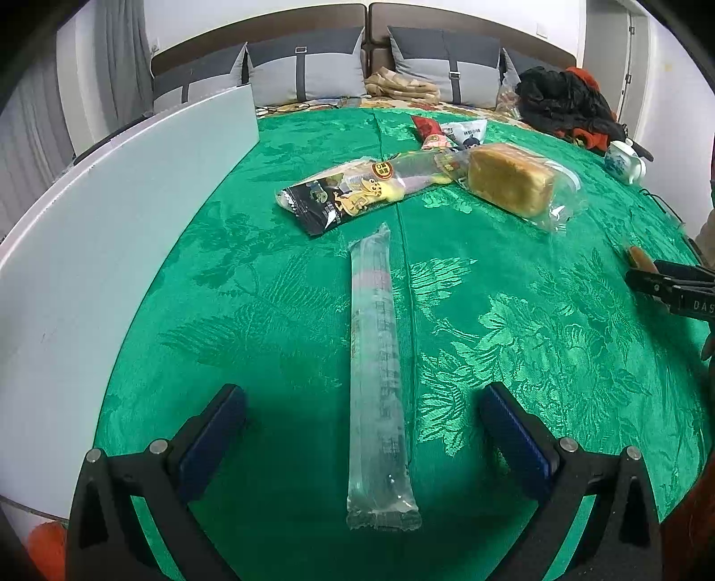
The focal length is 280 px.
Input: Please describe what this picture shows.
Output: Two gripper jaws are open on either side of a long clear packet on a shiny green patterned cloth, with packaged food further back and grey cushions against a brown headboard.
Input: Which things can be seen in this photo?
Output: There is a long clear packet, a black-and-yellow packet, bread in a clear wrapper, small red and white packets, a green patterned cloth, grey cushions, a dark pile of clothing and gripper jaws.
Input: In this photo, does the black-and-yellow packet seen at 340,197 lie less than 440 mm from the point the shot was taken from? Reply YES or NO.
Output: YES.
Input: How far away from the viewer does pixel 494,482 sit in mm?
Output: 85 mm.
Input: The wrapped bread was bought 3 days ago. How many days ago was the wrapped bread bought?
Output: 3 days ago
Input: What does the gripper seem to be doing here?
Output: It seems to be lining up to pick up the long clear packet lying on the green cloth.
